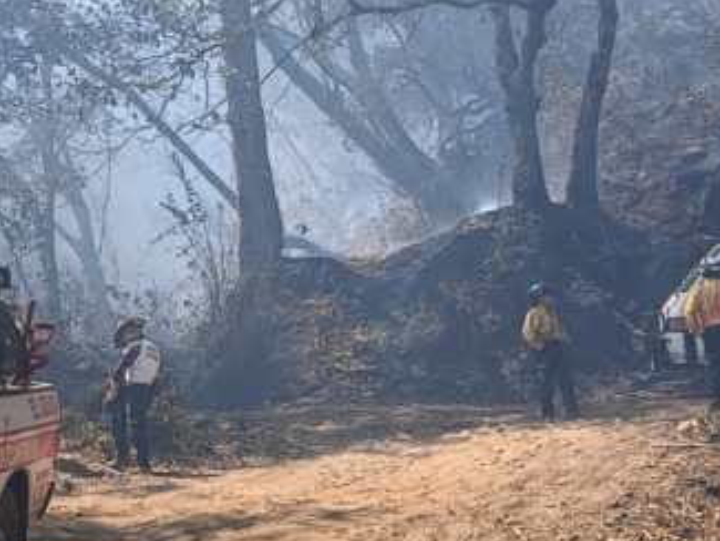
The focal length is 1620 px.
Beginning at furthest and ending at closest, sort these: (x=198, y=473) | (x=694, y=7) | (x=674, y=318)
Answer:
(x=694, y=7) > (x=674, y=318) > (x=198, y=473)

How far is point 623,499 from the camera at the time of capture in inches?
419

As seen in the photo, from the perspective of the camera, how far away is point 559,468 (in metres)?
12.5

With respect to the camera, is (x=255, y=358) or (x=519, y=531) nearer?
(x=519, y=531)

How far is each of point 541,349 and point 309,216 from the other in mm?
45500

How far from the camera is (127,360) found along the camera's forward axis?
658 inches

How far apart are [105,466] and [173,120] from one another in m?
40.6

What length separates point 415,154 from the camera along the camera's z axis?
34246 millimetres

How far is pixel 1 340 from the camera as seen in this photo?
806 centimetres

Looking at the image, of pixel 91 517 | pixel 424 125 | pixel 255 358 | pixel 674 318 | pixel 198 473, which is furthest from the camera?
pixel 424 125

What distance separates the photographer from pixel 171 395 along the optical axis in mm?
19723

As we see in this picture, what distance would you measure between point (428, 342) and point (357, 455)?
7.19 meters

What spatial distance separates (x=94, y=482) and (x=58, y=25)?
1597 centimetres

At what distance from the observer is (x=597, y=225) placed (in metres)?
25.9

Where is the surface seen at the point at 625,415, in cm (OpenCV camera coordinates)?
(308, 170, 1952)

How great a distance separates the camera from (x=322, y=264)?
27593mm

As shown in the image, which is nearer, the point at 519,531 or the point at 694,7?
the point at 519,531

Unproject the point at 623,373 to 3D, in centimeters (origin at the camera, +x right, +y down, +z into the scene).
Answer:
(379, 150, 2422)

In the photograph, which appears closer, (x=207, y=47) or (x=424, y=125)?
(x=207, y=47)

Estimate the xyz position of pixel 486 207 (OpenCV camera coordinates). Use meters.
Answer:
(2.67, -1.36, 35.44)

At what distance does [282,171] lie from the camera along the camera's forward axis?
64.5 m

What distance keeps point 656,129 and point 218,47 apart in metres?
9.82

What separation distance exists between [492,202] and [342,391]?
12.0 meters
